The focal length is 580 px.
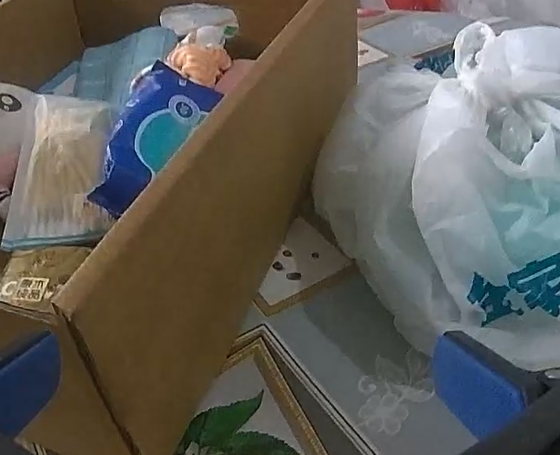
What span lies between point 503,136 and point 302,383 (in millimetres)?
159

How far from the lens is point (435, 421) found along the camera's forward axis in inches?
10.50

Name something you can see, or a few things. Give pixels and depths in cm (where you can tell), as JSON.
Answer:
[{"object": "knotted white plastic bag", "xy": [533, 191], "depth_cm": 24.4}, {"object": "patterned tablecloth", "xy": [331, 396], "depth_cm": 28.5}, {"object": "blue tissue pack", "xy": [157, 129]}, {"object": "cardboard box", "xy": [174, 252]}]

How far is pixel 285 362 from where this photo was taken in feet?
1.00

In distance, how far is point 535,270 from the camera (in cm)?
24.0

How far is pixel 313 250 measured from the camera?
368 mm

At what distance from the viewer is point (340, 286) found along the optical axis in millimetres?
340

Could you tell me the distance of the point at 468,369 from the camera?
0.366ft

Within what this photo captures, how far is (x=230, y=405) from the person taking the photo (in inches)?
11.26

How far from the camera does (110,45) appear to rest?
19.93 inches

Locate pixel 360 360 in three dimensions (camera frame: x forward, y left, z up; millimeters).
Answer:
(299, -42, -69)

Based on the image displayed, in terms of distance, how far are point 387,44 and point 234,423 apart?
1.554ft

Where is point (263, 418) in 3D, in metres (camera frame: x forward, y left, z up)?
(0.278, 0.008, -0.094)

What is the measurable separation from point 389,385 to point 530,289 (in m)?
0.09
